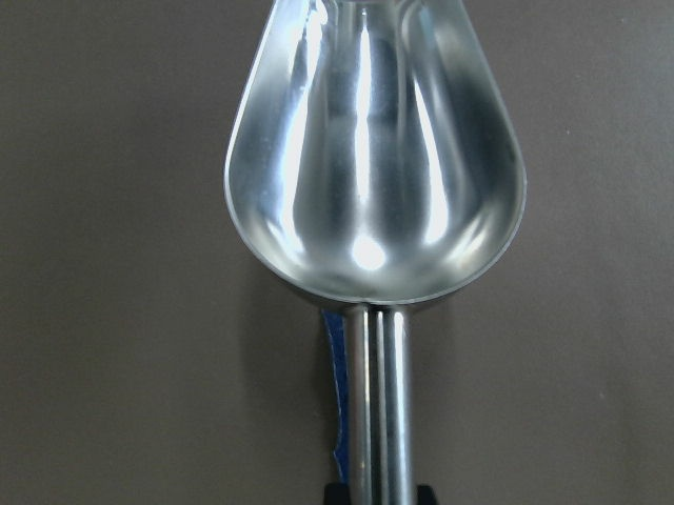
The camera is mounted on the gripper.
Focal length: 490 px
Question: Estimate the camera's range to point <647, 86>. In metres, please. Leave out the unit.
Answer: 0.250

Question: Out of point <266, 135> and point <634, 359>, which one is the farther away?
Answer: point <634, 359>

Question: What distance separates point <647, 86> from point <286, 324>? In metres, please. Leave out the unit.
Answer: 0.220

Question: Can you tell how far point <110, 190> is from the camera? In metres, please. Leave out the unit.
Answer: 0.240

